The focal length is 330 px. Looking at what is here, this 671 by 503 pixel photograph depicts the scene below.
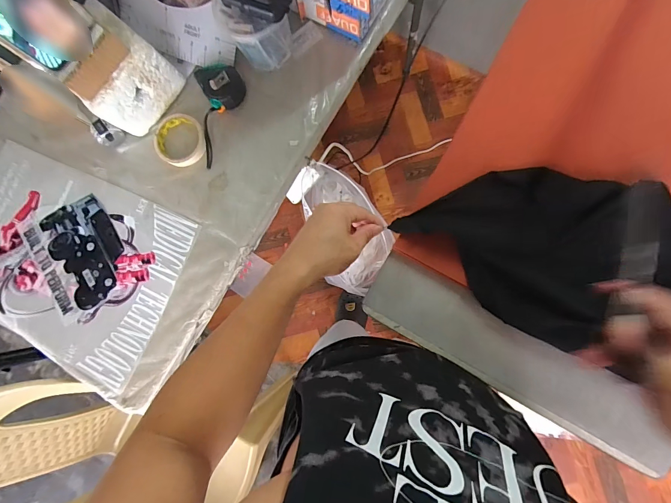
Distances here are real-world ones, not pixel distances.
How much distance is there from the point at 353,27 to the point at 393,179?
2.912 ft

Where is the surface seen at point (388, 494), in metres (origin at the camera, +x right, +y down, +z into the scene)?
(0.030, 0.140, 0.193)

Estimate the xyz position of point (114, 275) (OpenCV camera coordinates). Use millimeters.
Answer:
(-411, 44, 620)

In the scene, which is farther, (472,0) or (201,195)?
(472,0)

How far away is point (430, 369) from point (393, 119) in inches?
47.81

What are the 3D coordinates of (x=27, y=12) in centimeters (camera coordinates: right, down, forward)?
(-38.2, -29.6, 41.3)

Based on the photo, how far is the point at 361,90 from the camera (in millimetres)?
1376

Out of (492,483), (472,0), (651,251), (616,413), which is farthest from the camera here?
(472,0)

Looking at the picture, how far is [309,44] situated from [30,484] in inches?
84.19

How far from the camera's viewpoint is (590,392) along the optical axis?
40.4cm

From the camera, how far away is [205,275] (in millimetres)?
590

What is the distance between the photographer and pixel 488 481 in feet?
0.77

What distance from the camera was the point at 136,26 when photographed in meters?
0.62

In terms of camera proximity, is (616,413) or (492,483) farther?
(616,413)

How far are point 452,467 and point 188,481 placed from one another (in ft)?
0.65

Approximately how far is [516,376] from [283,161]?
0.48 metres

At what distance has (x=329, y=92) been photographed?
0.59m

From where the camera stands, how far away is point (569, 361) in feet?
1.34

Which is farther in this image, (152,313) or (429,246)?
(152,313)

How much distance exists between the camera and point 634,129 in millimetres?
427

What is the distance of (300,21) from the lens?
2.020ft

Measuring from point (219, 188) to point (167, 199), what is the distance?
0.342 feet

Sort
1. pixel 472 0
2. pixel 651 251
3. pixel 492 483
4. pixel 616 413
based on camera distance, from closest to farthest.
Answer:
pixel 492 483
pixel 651 251
pixel 616 413
pixel 472 0
